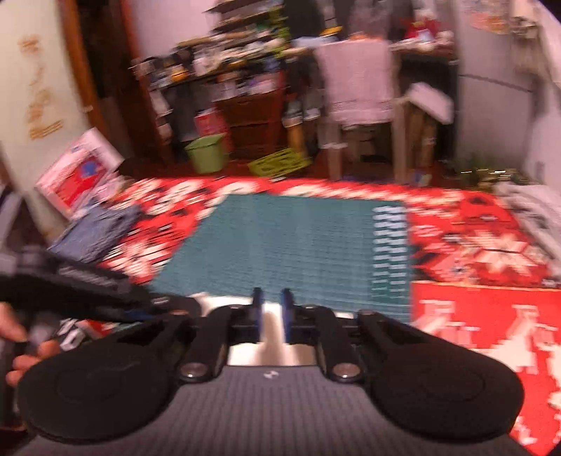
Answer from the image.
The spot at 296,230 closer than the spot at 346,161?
yes
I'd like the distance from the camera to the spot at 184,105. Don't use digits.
two hundred twenty centimetres
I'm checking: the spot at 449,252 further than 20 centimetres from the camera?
yes
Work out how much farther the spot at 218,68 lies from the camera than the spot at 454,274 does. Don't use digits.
one hundred thirty centimetres
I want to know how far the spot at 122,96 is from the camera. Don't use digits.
two hundred thirteen centimetres
